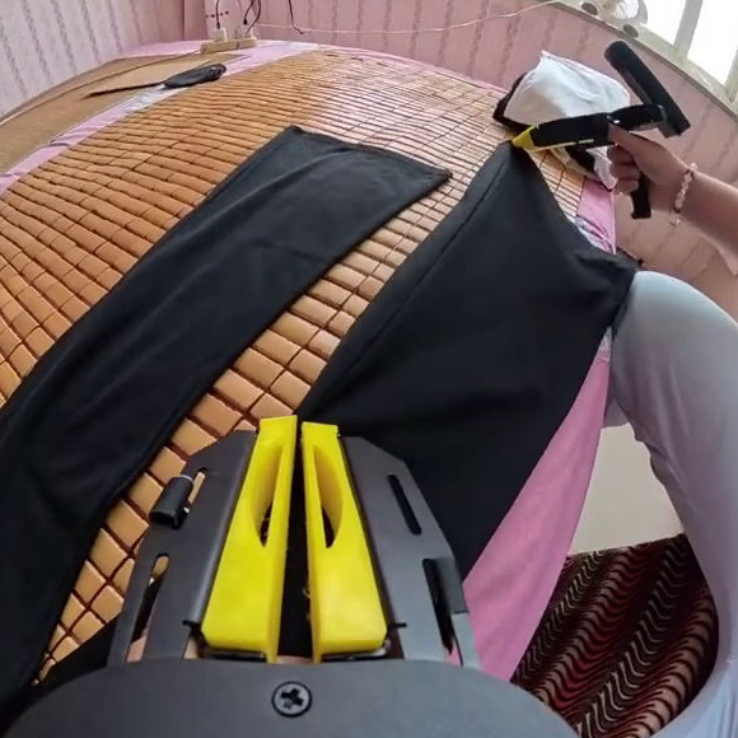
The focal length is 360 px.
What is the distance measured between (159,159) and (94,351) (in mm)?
400

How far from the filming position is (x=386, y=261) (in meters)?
0.377

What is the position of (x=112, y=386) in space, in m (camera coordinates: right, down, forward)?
(-0.218, 0.009, 0.255)

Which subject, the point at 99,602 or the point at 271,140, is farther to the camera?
the point at 271,140

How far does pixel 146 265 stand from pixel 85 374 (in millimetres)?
139

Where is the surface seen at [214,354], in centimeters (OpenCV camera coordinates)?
(-13.0, -1.5, 28.6)

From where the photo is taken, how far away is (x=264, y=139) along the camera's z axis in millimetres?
528

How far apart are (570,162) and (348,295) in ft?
2.155

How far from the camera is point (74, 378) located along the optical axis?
0.830 ft

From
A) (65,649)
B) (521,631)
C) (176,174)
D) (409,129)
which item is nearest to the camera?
(65,649)

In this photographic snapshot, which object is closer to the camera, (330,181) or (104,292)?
(104,292)

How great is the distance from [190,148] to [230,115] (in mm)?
168

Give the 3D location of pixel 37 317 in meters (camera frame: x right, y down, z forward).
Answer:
(-0.364, -0.073, 0.289)

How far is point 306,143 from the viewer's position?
0.517m

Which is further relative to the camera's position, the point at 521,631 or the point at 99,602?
the point at 521,631

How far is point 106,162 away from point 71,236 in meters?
0.236

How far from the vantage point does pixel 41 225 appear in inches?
14.73

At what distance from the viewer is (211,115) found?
23.31 inches

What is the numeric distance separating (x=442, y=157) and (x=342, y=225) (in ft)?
0.922

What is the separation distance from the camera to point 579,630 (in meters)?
0.401

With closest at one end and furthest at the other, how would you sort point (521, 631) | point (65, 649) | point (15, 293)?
1. point (65, 649)
2. point (521, 631)
3. point (15, 293)

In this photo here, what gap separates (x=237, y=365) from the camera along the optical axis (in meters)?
0.286

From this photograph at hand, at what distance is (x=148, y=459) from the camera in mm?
227
